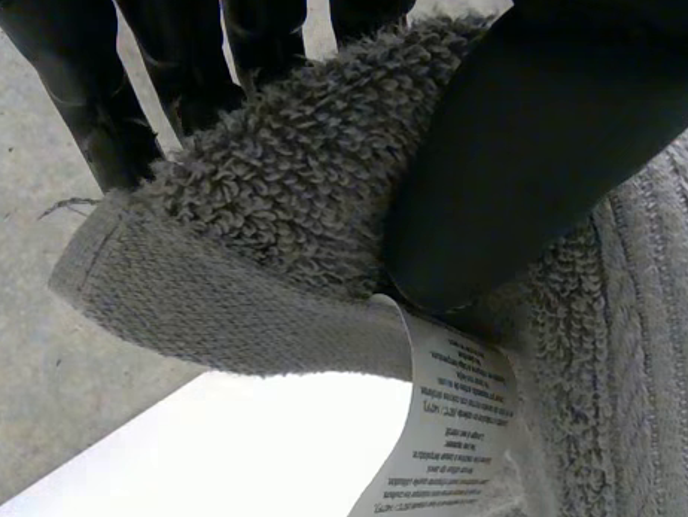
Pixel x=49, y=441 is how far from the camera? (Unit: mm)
627

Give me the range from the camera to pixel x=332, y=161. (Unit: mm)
96

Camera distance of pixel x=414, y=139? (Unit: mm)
96

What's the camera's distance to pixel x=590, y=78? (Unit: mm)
69

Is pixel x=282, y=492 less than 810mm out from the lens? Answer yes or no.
Yes

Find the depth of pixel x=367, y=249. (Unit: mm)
105

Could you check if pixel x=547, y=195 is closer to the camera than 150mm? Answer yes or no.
Yes

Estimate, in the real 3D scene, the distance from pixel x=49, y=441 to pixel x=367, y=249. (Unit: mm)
647

